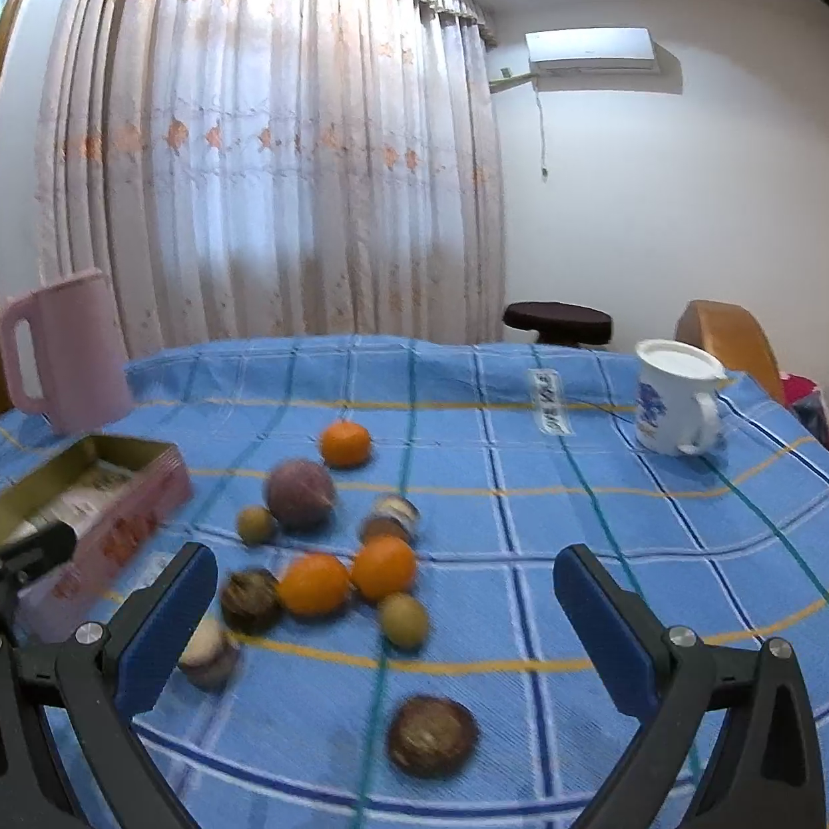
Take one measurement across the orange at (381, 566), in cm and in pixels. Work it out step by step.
Physical span ≈ 3.8 cm
Endpoints: (351, 578), (415, 555)
Apparent span = √((415 - 351)² + (578 - 555)²) = 68 px
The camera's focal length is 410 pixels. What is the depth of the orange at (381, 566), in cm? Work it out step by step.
Distance from the camera = focal length · physical span / apparent span = 410 · 3.8 / 68 = 22.9 cm
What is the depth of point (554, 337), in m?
1.929
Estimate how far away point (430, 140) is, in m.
1.702
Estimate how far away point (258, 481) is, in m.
0.341
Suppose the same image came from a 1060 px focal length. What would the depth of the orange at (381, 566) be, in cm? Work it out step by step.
Distance from the camera = focal length · physical span / apparent span = 1060 · 3.8 / 68 = 59.2 cm
